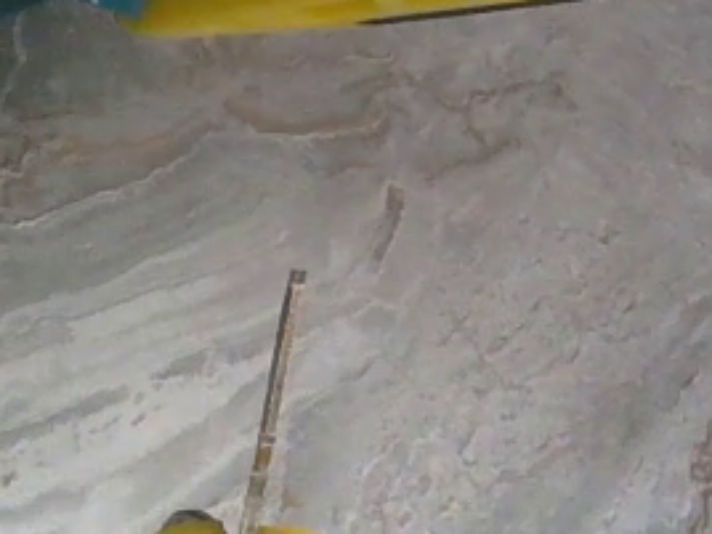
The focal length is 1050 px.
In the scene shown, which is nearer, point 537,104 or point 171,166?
point 171,166

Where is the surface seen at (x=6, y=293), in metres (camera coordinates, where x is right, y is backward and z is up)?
(-0.062, -0.180, -0.005)

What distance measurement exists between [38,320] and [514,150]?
163 mm

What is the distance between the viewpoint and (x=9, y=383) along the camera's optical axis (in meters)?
0.174

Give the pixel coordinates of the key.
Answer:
(272, 413)

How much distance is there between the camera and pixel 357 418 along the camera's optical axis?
0.225 metres

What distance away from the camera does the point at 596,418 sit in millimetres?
281

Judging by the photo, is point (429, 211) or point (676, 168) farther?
point (676, 168)

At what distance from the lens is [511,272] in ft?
0.919

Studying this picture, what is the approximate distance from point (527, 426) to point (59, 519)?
12.6cm

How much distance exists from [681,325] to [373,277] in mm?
123

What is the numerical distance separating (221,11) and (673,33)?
0.319 metres

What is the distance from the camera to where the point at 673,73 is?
0.391m

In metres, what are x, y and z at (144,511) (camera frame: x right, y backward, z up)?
(-0.037, -0.183, -0.043)

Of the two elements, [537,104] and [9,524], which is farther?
[537,104]

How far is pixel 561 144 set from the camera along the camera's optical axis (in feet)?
1.053

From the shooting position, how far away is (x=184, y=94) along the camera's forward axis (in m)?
0.226

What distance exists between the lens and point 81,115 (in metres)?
0.205
